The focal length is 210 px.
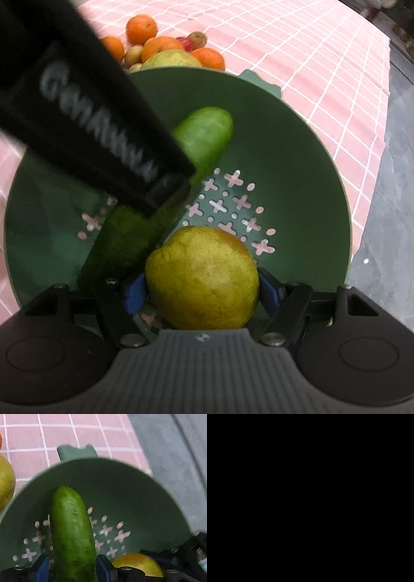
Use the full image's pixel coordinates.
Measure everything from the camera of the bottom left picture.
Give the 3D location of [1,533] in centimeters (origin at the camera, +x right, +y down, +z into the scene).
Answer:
(-6.7, 2.3, 12.6)

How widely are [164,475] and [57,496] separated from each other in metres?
0.884

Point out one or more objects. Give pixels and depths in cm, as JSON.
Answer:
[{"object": "green colander", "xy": [116, 479], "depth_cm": 20.3}]

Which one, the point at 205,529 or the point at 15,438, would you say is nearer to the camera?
the point at 15,438

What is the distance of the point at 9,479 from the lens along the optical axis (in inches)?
6.40

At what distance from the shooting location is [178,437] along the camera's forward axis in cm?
117.4

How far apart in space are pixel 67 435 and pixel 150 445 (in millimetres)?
807

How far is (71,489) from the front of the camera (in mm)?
176

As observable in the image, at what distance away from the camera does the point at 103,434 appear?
0.306 meters

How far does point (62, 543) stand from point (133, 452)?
218mm

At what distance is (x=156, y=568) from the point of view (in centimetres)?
19.0

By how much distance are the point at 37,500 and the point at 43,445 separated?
112 millimetres

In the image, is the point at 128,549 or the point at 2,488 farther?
the point at 128,549

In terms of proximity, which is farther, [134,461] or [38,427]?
[134,461]

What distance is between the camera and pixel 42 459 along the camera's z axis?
0.242 meters

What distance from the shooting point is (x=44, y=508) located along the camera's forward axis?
0.180m

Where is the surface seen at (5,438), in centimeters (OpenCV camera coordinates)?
(-11.6, -7.5, 22.8)

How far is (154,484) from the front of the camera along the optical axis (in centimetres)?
20.8
